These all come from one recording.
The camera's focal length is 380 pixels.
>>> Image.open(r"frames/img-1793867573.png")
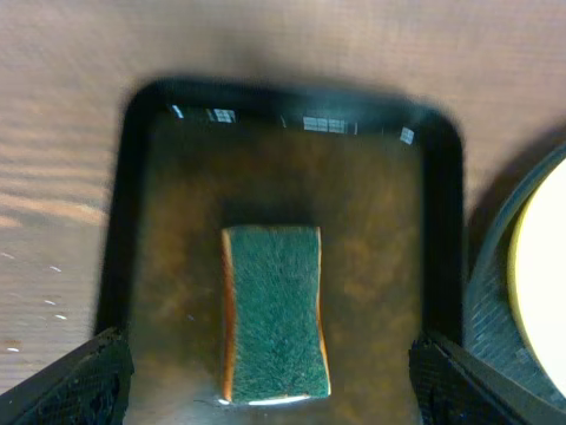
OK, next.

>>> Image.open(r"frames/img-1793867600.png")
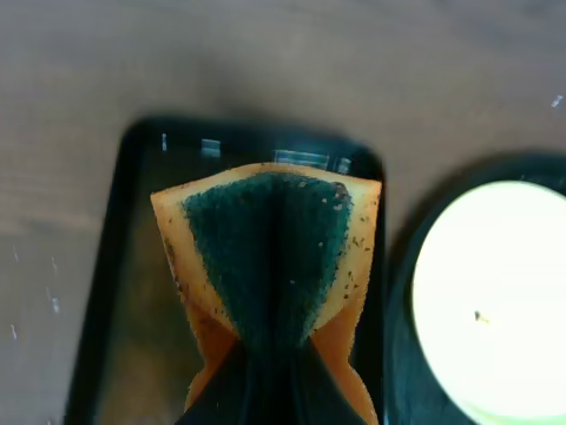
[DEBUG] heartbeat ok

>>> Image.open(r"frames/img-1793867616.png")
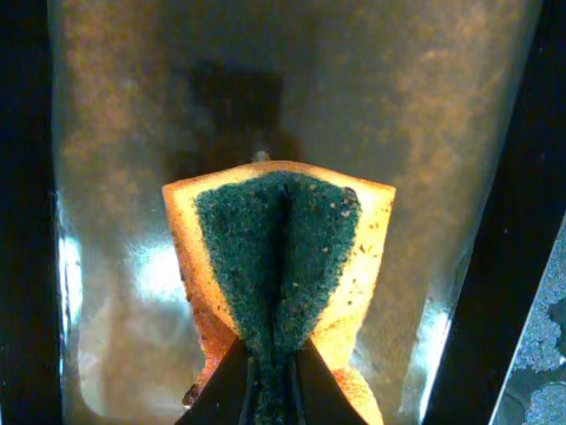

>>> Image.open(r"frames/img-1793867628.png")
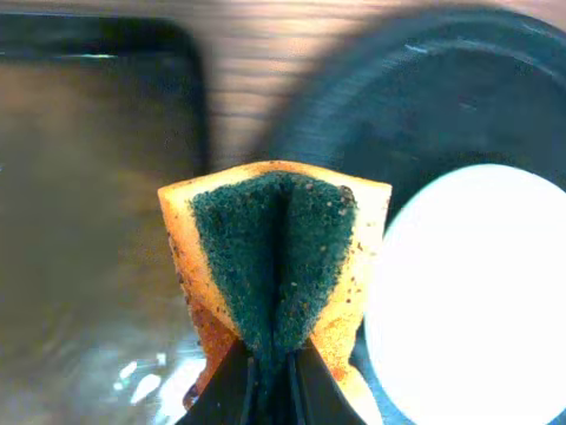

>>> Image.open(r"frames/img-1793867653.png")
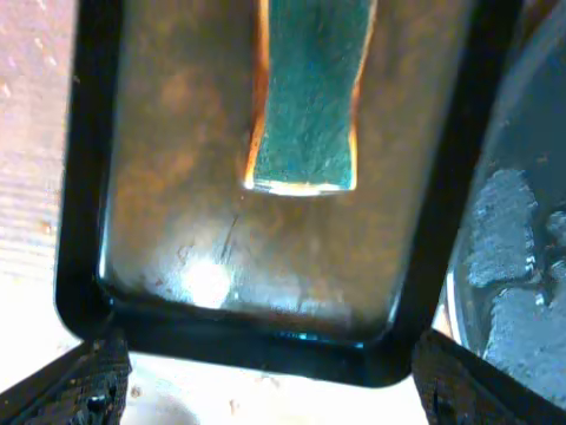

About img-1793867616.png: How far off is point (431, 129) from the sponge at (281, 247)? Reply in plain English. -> The sponge at (281, 247) and point (431, 129) are 10.3 centimetres apart.
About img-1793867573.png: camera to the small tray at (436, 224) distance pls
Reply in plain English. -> The depth of the small tray at (436, 224) is 22.9 centimetres.
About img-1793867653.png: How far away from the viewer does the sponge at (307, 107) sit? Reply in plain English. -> Measured from the camera, the sponge at (307, 107) is 17.7 centimetres away.
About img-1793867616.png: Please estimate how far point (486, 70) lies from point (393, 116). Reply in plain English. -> The estimated distance from point (393, 116) to point (486, 70) is 4.0 centimetres.
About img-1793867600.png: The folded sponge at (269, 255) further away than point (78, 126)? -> No
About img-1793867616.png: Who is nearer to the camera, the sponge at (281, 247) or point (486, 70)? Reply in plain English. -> Comparing the sponge at (281, 247) and point (486, 70), the smaller distance from the camera belongs to the sponge at (281, 247).
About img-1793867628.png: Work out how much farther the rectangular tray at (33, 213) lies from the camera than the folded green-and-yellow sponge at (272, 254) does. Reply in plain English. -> The depth of the rectangular tray at (33, 213) exceeds that of the folded green-and-yellow sponge at (272, 254) by 12.5 centimetres.
